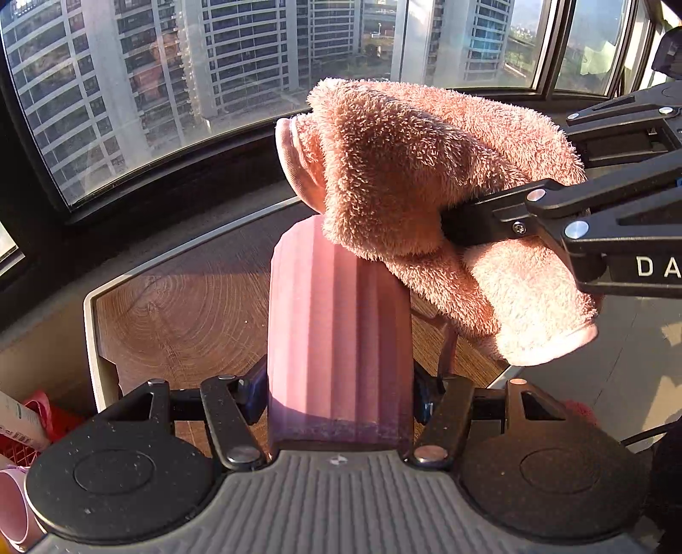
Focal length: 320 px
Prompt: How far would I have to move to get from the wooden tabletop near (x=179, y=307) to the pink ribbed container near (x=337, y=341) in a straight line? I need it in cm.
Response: 20.1

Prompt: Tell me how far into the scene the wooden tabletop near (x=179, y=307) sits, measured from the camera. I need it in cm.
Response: 24.9

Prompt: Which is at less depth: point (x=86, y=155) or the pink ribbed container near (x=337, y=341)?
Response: pink ribbed container near (x=337, y=341)

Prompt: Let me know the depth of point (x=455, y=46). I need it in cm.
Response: 44.2

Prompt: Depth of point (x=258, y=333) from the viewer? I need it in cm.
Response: 23.9

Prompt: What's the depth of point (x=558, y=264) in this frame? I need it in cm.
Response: 8.6

